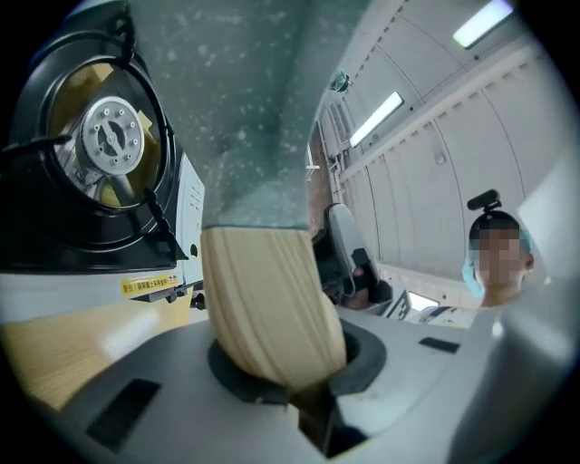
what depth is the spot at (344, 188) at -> It's roughly 3.33 meters from the lens.
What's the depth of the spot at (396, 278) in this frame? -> Estimated at 1.94 meters.
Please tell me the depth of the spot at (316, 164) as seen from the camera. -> I'd estimate 3.22 meters.
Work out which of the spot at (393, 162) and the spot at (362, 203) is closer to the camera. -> the spot at (393, 162)
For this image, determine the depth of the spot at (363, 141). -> Its depth is about 2.32 meters.
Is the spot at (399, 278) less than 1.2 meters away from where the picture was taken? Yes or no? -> No
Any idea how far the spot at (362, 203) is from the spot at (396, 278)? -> I get 1.66 meters.
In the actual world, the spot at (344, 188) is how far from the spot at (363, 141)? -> Around 1.24 meters.
